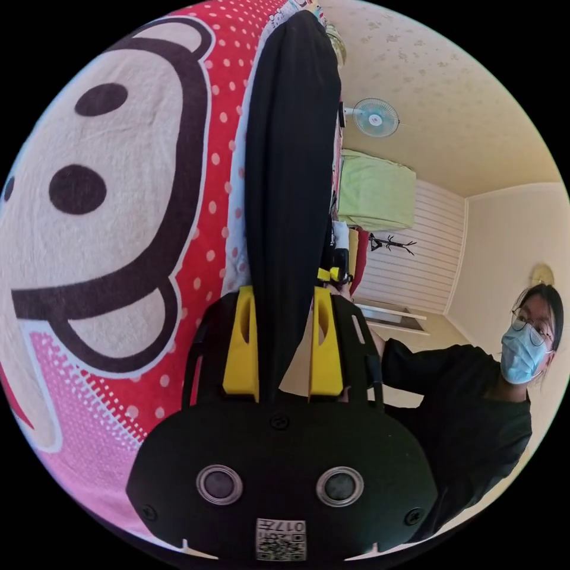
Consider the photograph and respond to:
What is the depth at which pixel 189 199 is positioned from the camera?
0.252ft

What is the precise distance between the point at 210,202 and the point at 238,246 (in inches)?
1.84

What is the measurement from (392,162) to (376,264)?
1.671 m

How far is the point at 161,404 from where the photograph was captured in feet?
0.242

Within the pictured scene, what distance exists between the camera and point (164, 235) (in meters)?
0.070

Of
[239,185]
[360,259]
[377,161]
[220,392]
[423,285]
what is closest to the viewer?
[220,392]

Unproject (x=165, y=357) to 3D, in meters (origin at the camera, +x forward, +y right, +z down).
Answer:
(0.081, -0.074, 0.040)

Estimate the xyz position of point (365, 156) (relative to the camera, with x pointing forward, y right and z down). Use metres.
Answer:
(1.718, 1.096, -1.878)

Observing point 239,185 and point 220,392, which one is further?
point 239,185

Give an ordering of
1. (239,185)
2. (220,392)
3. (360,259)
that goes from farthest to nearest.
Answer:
(360,259), (239,185), (220,392)

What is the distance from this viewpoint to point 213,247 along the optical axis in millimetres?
106

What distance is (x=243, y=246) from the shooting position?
0.139 m

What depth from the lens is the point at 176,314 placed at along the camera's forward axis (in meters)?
0.087

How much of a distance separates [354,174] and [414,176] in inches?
38.05

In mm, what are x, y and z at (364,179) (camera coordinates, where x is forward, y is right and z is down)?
(1876, 1091, -1569)

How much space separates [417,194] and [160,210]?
10.679 ft

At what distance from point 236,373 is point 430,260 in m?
3.403

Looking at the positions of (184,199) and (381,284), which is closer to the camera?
(184,199)

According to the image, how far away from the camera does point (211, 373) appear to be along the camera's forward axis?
6.6cm

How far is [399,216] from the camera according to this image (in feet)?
6.603

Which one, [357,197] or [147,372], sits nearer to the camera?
[147,372]

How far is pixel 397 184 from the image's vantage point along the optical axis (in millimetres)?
1809

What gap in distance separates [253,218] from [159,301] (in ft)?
0.293
